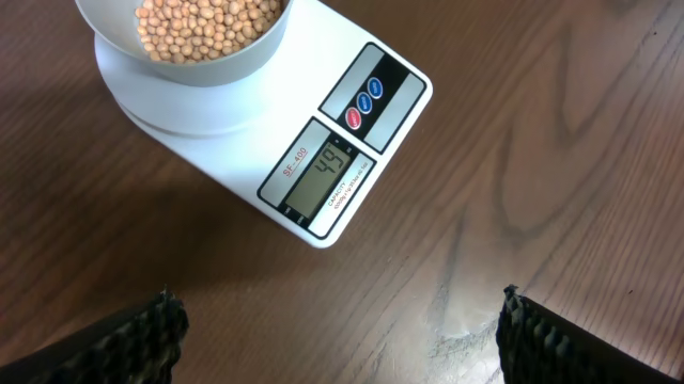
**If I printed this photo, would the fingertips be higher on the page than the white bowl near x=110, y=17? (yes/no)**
no

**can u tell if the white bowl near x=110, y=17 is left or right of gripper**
left

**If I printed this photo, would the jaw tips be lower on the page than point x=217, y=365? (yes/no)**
no

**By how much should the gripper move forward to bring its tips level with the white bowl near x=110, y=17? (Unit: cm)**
14.1 centimetres

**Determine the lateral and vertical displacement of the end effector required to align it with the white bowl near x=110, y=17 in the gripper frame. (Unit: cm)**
12.8 centimetres to the left and 7.6 centimetres up

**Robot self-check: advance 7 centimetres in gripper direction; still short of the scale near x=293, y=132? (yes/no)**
yes

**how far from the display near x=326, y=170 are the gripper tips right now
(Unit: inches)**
5.9 inches

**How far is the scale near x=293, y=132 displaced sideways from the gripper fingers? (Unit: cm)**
3.5 centimetres to the left

